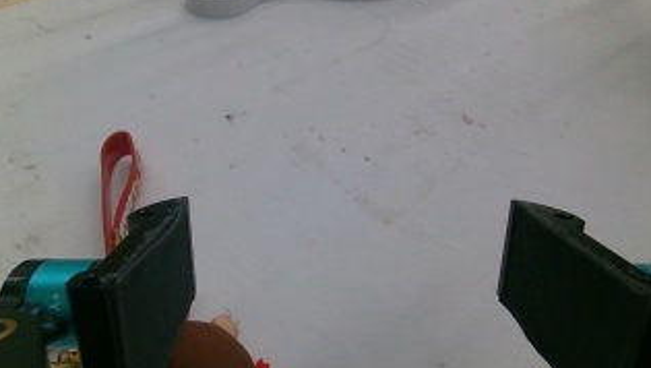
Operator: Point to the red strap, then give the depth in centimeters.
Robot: (116, 178), 23.5 cm
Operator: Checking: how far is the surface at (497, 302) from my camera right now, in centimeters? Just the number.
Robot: 19.4
